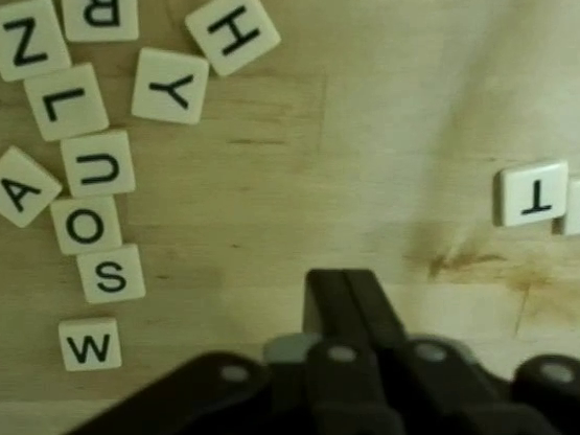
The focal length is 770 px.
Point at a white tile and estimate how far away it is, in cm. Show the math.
Position in the image: (231, 27)
Edges: (202, 49), (265, 10)
Span in the image = sqrt((265 - 202)^2 + (49 - 10)^2) = 74 px
Real span ≈ 1.9 cm
Depth = focal length * real span / span in the image = 770 * 1.9 / 74 = 19.8 cm
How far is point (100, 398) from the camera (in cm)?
26.7
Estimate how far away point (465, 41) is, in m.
0.206
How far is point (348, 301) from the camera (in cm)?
14.9
